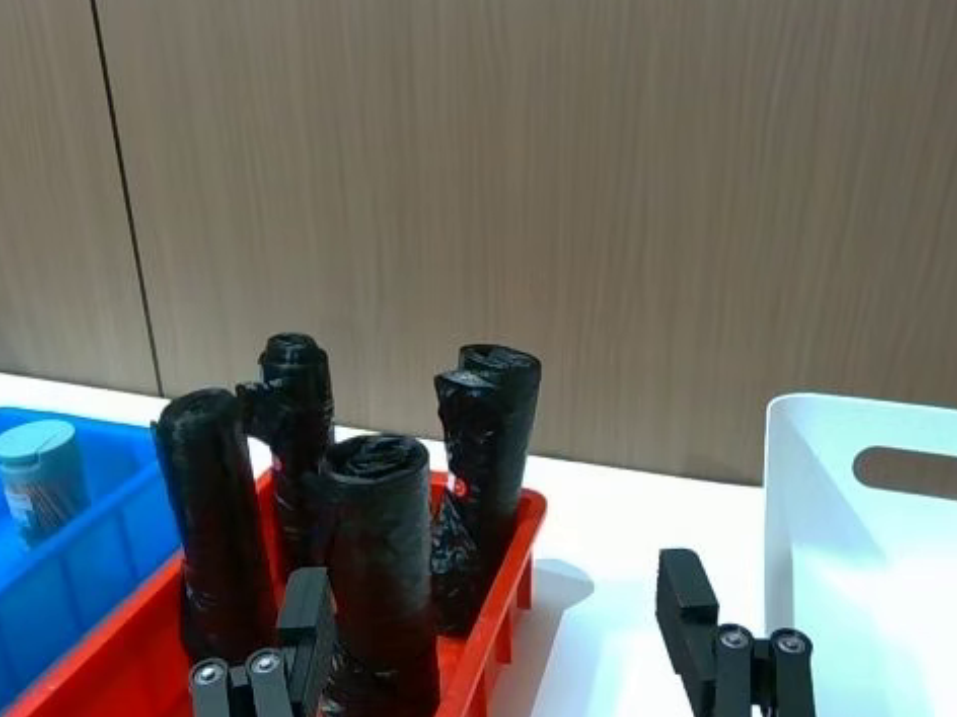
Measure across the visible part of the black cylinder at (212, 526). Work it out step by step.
Physical span ~ 3.8 cm
Edges: (178, 531), (259, 520)
Span in pixels = sqrt((259 - 178)**2 + (531 - 520)**2) = 82 px
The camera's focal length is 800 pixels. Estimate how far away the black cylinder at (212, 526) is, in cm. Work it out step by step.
Depth = focal length * physical span / span in pixels = 800 * 3.8 / 82 = 37.1 cm
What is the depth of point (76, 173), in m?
0.70
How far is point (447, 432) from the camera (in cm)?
43.9
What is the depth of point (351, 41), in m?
0.59
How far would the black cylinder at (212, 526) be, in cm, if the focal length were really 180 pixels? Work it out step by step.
Depth = focal length * physical span / span in pixels = 180 * 3.8 / 82 = 8.3 cm
